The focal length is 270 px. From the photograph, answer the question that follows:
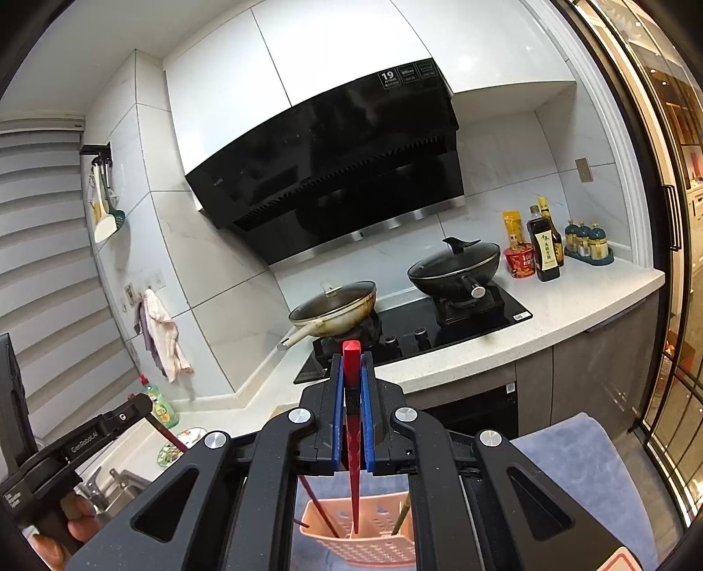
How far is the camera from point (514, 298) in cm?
79.6

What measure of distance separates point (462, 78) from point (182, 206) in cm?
97.8

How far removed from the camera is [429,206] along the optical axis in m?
0.994

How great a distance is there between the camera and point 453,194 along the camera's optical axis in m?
0.956

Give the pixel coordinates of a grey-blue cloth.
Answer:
[585,466]

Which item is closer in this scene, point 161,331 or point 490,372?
point 490,372

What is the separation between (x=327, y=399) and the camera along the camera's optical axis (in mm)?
89

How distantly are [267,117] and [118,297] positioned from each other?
0.865 meters

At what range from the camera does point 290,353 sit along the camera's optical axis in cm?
110.5

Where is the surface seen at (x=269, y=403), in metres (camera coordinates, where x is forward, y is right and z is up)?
(0.761, -0.254, -0.330)

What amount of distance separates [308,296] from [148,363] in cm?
78.8

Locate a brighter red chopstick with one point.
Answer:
[353,439]

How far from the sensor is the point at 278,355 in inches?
41.59

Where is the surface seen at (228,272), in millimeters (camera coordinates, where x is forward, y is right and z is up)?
(938, -463, 87)

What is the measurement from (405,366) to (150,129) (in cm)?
115.6

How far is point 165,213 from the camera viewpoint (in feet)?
2.232

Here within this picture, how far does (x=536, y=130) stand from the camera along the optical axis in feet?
2.809

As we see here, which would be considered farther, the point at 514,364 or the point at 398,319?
the point at 398,319
